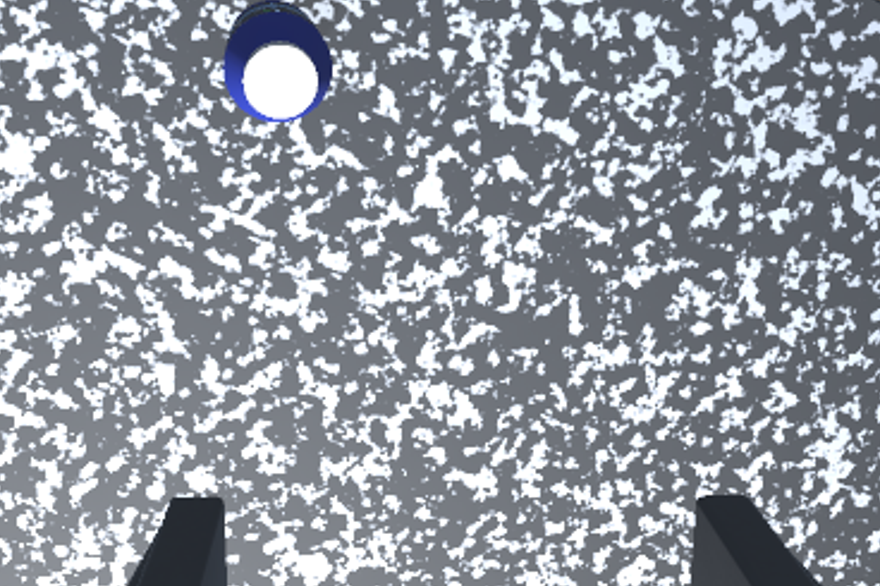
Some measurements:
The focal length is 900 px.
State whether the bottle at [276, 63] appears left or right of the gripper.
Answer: left
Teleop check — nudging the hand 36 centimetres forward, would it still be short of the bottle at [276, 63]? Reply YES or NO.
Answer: NO.
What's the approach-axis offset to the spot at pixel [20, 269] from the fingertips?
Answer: About 15.1 inches.
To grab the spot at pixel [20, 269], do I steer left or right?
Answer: For the spot at pixel [20, 269], it's left.
